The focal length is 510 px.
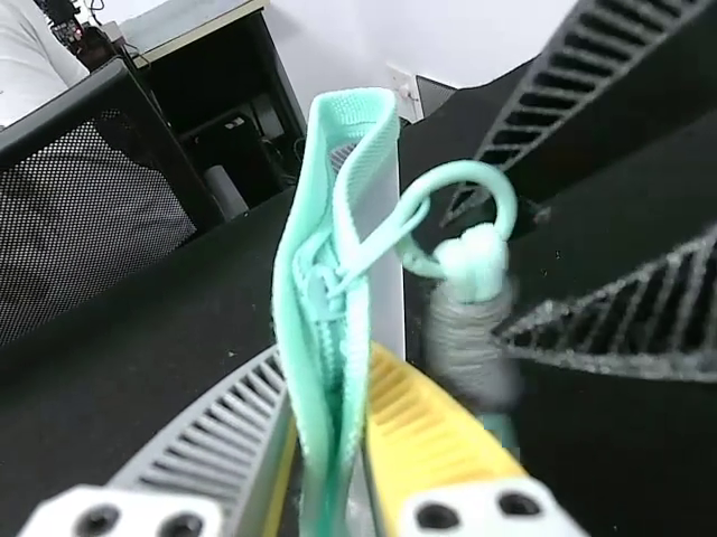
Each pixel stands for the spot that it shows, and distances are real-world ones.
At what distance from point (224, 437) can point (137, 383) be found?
0.351 meters

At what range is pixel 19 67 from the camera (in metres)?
0.751

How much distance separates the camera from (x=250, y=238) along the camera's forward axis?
19.56 inches

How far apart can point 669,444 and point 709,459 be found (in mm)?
18

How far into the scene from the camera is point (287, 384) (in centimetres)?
9.7

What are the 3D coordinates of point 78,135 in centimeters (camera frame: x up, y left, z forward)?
(14.4, 30.6, 58.6)

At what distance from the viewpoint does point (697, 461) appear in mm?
243

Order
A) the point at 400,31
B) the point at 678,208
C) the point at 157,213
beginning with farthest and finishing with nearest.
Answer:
the point at 400,31, the point at 157,213, the point at 678,208

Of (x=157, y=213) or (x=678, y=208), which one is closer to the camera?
(x=678, y=208)

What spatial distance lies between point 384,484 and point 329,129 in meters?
0.112

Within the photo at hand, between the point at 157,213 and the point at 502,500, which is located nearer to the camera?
the point at 502,500

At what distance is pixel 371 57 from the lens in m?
1.917

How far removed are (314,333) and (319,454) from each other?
0.023m

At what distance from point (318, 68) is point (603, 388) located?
223.5cm

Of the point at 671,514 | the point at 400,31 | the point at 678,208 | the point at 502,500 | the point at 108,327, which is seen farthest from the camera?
the point at 400,31

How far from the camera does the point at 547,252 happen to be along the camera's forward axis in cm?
36.6

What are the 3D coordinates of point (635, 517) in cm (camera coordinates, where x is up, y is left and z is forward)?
(-11.8, -13.4, 23.6)

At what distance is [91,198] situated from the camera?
0.637m

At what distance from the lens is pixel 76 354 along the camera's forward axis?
18.19 inches

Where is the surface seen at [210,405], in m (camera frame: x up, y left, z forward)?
(-0.028, 0.027, 0.099)

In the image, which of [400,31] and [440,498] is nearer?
[440,498]

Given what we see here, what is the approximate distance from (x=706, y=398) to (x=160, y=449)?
28.2 centimetres

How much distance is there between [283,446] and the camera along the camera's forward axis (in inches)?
3.86
